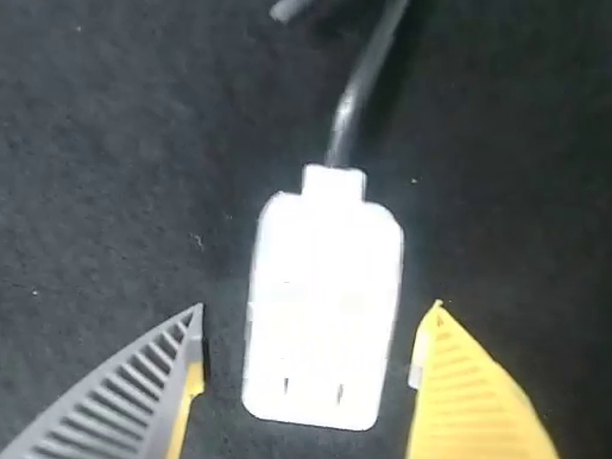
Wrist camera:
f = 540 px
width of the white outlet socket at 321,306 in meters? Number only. 0.031
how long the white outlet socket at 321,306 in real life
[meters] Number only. 0.057
